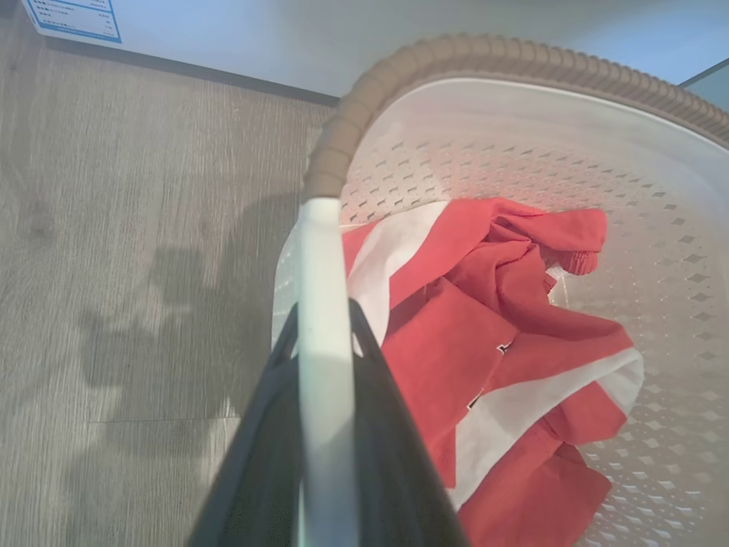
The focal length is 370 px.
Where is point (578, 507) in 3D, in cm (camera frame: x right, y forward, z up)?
(12.7, 22.9, -14.0)

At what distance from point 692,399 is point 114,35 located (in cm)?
51.1

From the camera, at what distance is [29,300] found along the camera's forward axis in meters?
0.288

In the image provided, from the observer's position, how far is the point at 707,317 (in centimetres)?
23.6

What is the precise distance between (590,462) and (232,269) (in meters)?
0.325

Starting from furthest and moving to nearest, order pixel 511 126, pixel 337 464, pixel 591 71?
1. pixel 511 126
2. pixel 591 71
3. pixel 337 464

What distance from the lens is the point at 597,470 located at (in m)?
0.259

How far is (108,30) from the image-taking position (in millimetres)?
286

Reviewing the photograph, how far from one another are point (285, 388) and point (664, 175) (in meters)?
0.244

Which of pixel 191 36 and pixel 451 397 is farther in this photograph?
pixel 191 36

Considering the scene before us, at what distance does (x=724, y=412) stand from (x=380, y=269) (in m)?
0.224

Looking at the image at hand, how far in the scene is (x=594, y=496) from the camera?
236 millimetres

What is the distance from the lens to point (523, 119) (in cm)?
15.4

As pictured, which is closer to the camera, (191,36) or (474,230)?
(474,230)

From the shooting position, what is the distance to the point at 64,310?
296 mm

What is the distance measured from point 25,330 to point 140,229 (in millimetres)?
124

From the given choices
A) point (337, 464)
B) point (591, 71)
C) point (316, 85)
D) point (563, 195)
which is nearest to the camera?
point (337, 464)

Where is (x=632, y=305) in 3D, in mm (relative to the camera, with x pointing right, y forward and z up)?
(188, 271, -23)

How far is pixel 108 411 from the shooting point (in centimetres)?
29.7

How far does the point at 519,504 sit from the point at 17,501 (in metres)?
0.366

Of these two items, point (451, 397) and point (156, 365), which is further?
point (156, 365)

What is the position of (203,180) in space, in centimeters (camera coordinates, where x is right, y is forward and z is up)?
(-15.9, 35.6, 9.2)

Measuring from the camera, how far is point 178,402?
31.8 centimetres
